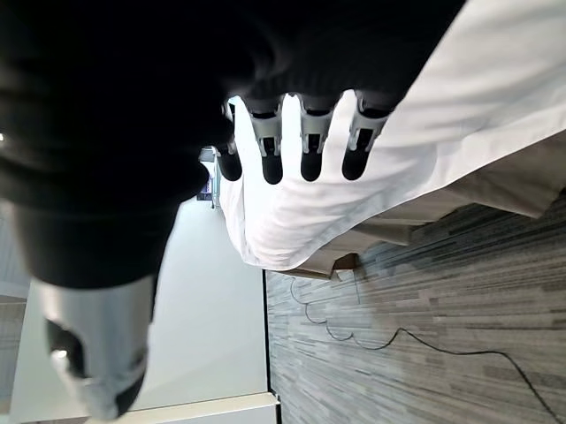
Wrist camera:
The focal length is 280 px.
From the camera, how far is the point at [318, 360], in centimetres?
162.3 centimetres
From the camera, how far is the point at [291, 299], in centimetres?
204.8 centimetres
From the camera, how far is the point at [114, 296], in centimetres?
7.8 centimetres
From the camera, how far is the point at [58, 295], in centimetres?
7.3 centimetres
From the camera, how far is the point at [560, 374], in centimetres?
56.5 centimetres
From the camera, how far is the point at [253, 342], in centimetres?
256.4 centimetres
